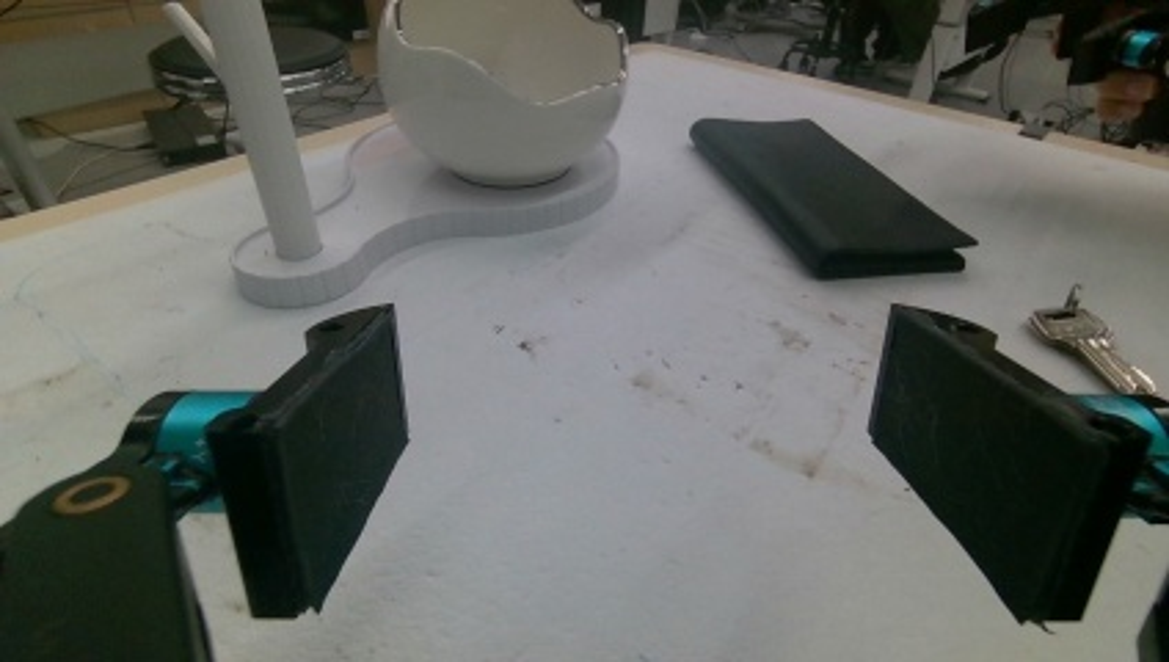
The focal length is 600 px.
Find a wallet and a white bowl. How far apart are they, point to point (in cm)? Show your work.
Wallet: at (850, 222), depth ≈ 31.7 cm
White bowl: at (472, 106), depth ≈ 28.6 cm
Gap in the image plane ≈ 20.1 cm
Depth gap = 31.7 - 28.6 = 3.1 cm
Total distance = sqrt(gap in the image plane^2 + depth gap^2) = sqrt(20.1^2 + 3.1^2) = 20.3 cm
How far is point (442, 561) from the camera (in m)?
0.173
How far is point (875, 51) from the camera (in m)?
2.597
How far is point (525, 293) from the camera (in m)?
0.281
